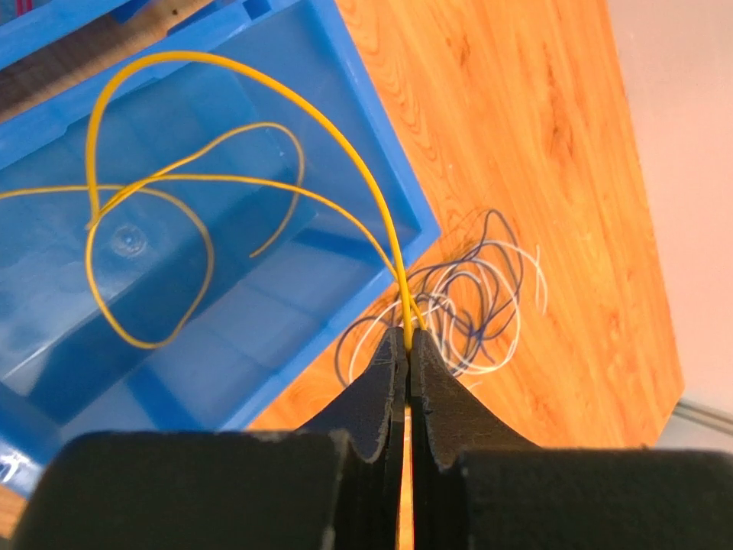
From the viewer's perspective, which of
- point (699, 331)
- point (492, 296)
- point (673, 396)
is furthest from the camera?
point (673, 396)

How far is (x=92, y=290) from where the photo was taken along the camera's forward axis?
0.962 ft

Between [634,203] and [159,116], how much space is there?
0.613 meters

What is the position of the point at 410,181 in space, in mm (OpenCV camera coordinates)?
(25, -51, 271)

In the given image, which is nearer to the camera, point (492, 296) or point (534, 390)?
point (492, 296)

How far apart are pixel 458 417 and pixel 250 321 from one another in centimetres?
24.0

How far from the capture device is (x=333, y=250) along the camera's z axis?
0.318 metres

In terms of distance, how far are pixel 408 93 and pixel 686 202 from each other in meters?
0.473

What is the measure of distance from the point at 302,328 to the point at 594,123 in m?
0.472

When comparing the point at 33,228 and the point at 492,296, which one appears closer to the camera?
the point at 33,228

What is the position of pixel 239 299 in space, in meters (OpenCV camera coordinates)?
(-0.082, 0.016, 0.334)

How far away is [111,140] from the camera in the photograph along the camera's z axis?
0.286 m

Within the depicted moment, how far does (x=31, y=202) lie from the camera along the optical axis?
0.888ft

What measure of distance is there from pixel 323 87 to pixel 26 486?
22.0 cm

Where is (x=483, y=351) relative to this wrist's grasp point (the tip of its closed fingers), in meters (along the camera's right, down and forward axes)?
(0.112, 0.060, 0.368)

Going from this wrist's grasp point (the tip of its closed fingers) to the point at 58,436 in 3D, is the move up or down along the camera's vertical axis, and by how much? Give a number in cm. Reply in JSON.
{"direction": "down", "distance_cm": 6.9}

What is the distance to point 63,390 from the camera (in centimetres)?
29.5

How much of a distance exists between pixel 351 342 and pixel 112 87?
27.0 centimetres

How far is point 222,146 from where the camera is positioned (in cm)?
32.1

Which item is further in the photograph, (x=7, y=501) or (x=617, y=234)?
(x=617, y=234)

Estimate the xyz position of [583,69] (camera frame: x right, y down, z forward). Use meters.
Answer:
(0.245, -0.231, 0.537)

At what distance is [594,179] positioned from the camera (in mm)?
587

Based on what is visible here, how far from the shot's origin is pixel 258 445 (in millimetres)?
34

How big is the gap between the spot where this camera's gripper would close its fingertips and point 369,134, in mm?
141

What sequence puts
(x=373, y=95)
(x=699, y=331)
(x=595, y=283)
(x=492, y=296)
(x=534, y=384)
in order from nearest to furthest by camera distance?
(x=373, y=95) < (x=492, y=296) < (x=534, y=384) < (x=595, y=283) < (x=699, y=331)

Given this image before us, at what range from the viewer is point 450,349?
481mm

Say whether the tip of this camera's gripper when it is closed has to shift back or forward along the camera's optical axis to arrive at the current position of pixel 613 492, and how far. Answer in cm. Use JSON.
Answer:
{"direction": "back", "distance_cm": 11.9}
